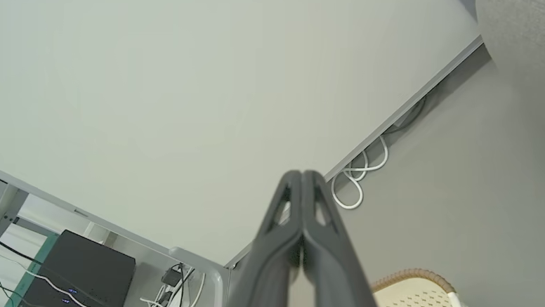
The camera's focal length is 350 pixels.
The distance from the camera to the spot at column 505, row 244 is 49.4 cm.
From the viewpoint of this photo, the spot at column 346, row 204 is 85.9 cm away.
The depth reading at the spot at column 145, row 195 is 88.8 cm.
